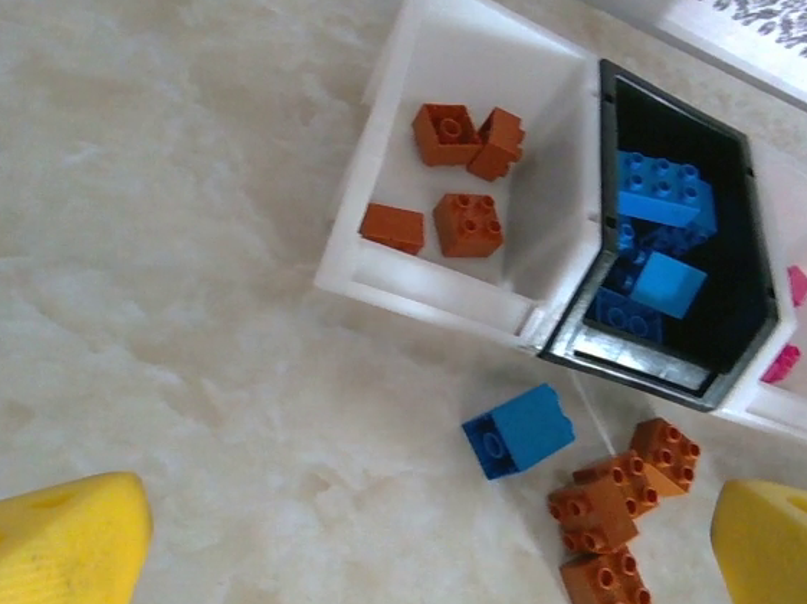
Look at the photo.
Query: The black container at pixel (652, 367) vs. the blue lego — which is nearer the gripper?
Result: The blue lego is nearest.
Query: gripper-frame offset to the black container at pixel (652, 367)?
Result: It's 0.123 m to the right, 0.099 m down and 0.196 m forward.
